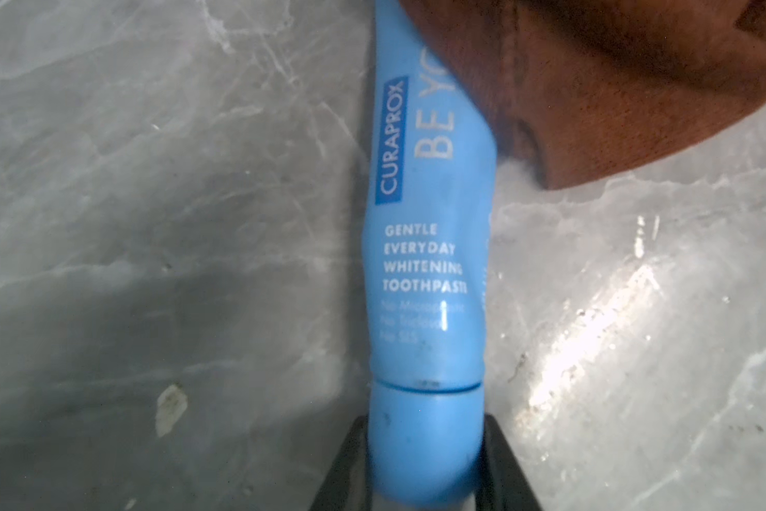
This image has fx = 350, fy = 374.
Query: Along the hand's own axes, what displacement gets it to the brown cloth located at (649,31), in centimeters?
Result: The hand-frame displacement from the fingertips to the brown cloth located at (649,31) is 5.4 cm to the right, 9.2 cm up and 3.7 cm forward.
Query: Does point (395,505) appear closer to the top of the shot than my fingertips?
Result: No.
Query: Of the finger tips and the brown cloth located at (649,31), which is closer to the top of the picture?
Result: The brown cloth located at (649,31) is nearer the top of the picture than the finger tips.
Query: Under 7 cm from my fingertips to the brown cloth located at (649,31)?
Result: No.
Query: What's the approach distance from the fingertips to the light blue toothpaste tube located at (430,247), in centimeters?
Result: The light blue toothpaste tube located at (430,247) is 1.2 cm ahead.
